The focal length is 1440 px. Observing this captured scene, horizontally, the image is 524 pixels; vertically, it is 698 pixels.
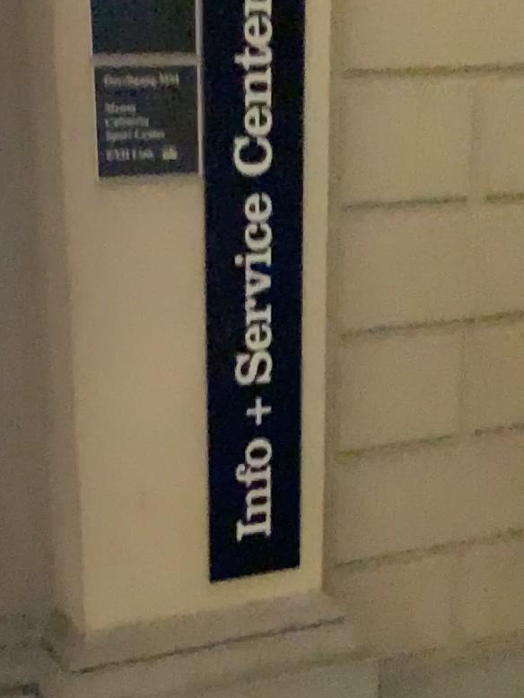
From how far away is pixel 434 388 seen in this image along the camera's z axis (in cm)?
328

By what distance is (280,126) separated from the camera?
9.21ft

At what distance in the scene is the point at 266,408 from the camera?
293 cm

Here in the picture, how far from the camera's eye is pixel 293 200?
2.85 m

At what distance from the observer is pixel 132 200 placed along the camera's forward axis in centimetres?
272

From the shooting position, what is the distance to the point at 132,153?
2.69m

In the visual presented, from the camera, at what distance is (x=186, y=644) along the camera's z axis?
2.93 meters

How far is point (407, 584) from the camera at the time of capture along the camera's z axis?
338 cm
